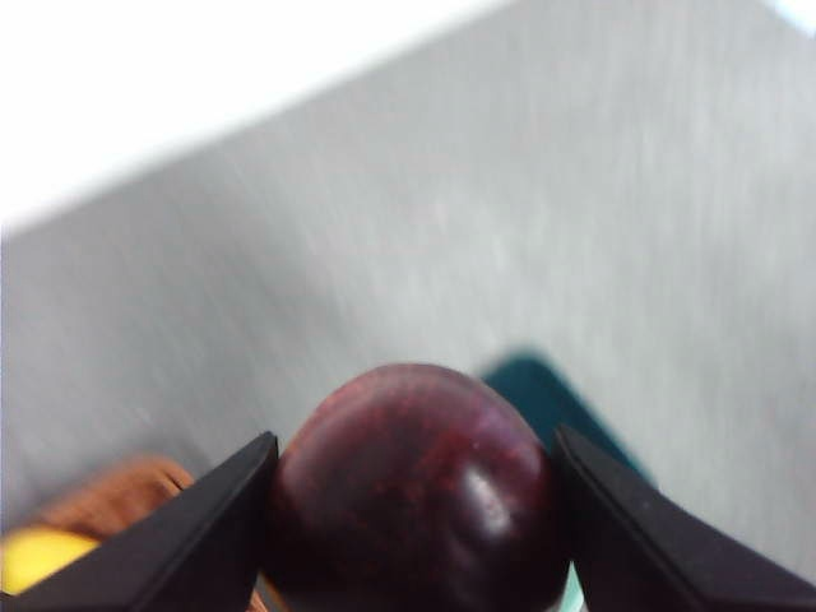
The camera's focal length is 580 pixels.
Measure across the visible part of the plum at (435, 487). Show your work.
Physical span ≈ 4.9 cm
Edge pixels: (273, 487), (551, 487)
Span in the image = 551 − 273 = 278 px
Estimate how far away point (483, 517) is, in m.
0.089
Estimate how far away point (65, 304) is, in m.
0.506
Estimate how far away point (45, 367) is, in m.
0.478
